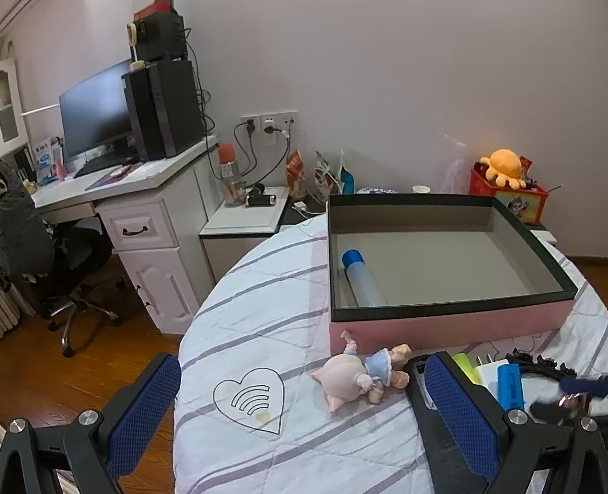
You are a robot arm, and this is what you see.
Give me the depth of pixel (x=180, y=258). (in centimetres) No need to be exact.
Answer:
About 95 centimetres.
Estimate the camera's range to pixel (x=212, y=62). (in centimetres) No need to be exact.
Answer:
About 106 centimetres.
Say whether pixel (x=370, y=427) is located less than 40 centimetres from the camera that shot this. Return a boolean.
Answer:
True
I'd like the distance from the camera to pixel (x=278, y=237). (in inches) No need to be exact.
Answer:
About 18 inches.
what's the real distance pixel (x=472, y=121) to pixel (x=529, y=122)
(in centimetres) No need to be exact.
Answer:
About 33 centimetres.
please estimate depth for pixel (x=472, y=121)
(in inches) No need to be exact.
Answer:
About 42 inches.
